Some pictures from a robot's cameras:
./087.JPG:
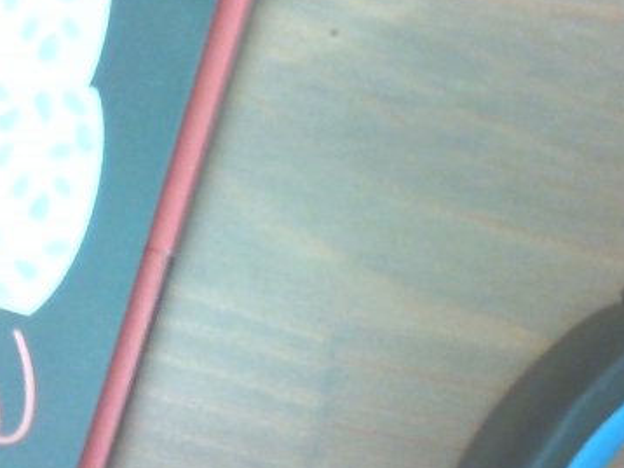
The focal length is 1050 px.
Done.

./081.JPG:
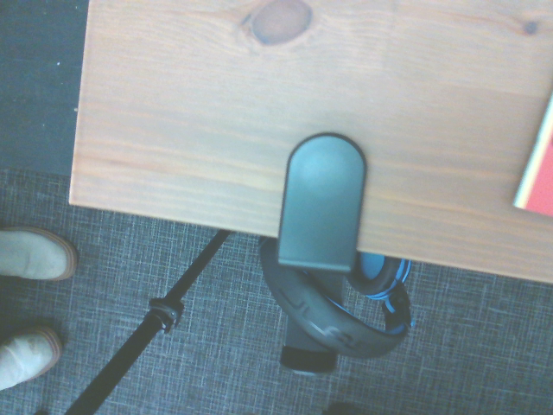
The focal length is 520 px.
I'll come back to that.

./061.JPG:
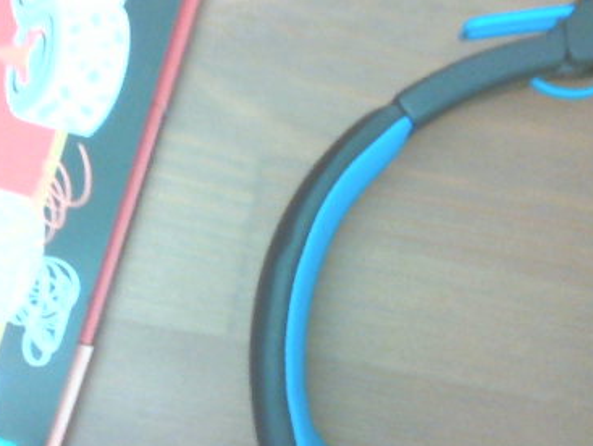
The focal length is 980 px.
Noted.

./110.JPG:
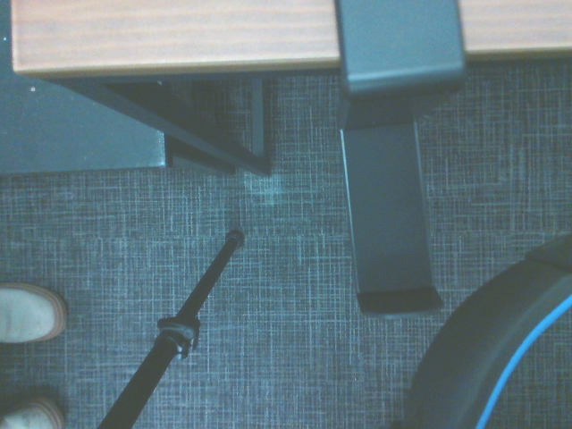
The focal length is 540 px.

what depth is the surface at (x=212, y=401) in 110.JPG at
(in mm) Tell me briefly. The depth is 937 mm.
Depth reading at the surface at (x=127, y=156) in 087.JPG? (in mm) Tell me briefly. 137 mm.
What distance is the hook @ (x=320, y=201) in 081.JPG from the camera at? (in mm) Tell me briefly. 250 mm.
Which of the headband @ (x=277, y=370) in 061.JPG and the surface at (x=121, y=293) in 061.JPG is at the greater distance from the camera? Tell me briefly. Probably the surface at (x=121, y=293) in 061.JPG.
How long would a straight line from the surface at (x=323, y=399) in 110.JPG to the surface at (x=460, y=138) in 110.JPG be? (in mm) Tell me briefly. Looks like 496 mm.
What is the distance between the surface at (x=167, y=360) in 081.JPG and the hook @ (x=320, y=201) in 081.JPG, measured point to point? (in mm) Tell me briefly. That's roughly 914 mm.
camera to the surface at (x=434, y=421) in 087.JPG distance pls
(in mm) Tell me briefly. Its depth is about 145 mm.
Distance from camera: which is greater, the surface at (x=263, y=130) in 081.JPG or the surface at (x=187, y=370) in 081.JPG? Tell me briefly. The surface at (x=187, y=370) in 081.JPG is further.
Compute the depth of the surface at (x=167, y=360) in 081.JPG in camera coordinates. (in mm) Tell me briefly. The depth is 1070 mm.
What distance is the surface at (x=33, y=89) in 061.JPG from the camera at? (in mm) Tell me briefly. Estimated at 215 mm.
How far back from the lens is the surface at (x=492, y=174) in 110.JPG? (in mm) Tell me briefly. It's about 906 mm away.
